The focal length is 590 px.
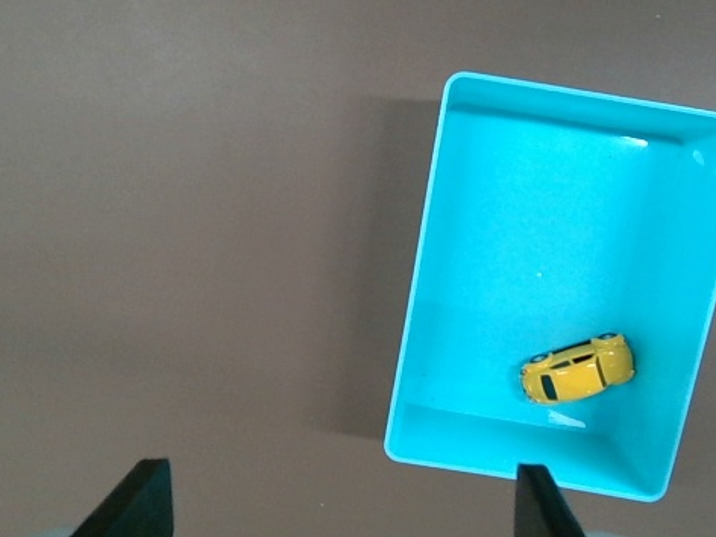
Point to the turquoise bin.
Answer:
(422,292)

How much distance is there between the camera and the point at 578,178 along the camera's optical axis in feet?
1.776

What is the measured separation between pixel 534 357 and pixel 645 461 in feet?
0.440

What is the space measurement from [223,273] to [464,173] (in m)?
0.254

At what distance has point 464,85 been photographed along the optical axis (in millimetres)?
468

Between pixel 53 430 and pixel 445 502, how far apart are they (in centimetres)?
41.8

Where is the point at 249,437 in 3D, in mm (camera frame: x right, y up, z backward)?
(-112, -175, -614)

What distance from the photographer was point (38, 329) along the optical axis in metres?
0.615

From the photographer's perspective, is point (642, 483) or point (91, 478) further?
point (91, 478)

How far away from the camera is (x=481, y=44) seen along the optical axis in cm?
53.1

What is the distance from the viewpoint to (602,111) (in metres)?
0.476

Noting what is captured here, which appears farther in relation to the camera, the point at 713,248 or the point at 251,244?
the point at 251,244

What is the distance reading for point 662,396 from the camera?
0.482 m

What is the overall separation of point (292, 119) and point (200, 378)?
0.906 feet

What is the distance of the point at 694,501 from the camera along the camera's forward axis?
1.909 feet

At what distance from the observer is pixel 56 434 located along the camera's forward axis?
63.2 cm

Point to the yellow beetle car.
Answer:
[578, 369]

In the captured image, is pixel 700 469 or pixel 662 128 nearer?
pixel 662 128

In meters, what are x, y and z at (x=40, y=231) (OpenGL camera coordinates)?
(-0.316, 0.037, -0.597)
